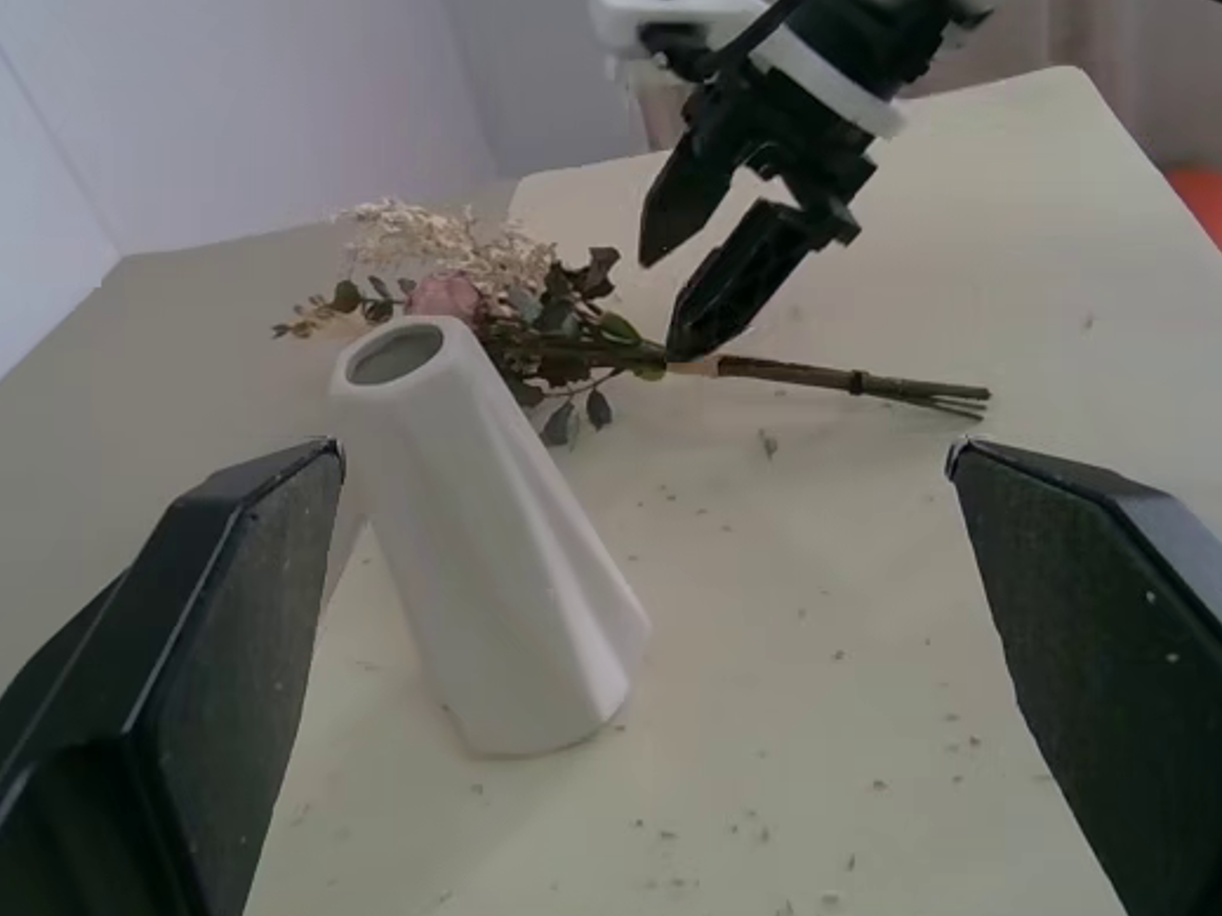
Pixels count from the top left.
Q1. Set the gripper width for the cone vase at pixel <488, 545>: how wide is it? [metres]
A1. 0.062m.

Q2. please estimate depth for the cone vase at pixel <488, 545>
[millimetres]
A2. 278mm.

